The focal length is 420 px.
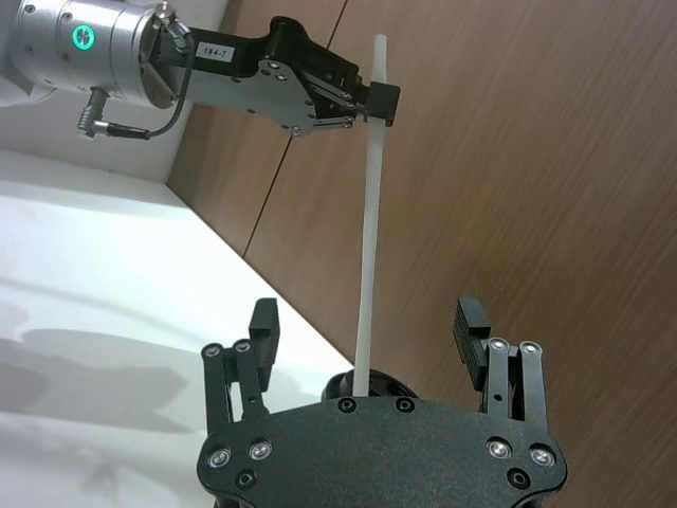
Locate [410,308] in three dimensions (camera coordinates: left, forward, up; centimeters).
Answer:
(-10.7, 63.1, -8.3)

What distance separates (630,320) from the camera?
436 millimetres

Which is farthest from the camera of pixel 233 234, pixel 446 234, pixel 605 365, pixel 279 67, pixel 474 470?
pixel 233 234

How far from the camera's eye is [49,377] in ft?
1.312

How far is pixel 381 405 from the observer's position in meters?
0.125

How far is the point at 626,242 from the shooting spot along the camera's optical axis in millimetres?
448

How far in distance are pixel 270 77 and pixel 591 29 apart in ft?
1.532

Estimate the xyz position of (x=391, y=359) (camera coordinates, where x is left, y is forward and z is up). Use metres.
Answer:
(-0.079, 0.644, -0.163)

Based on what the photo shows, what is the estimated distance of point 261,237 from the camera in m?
0.960

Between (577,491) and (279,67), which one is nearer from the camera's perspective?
(279,67)

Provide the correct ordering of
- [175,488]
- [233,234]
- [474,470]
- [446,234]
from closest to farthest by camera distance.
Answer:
[474,470] < [175,488] < [446,234] < [233,234]

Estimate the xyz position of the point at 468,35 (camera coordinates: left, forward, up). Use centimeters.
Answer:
(-19.3, 62.5, 33.1)

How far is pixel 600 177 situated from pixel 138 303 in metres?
0.621

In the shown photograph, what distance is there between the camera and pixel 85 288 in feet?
1.882

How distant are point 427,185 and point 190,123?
0.997 m

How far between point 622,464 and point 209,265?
72.0 cm

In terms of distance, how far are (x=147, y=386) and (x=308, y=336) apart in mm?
315

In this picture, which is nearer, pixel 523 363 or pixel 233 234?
pixel 523 363

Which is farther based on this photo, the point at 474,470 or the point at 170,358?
the point at 170,358

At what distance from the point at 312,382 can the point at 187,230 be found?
0.591 meters

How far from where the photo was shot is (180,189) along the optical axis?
1338mm

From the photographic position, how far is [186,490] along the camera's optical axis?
34.4 cm

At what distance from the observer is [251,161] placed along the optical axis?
3.427 feet
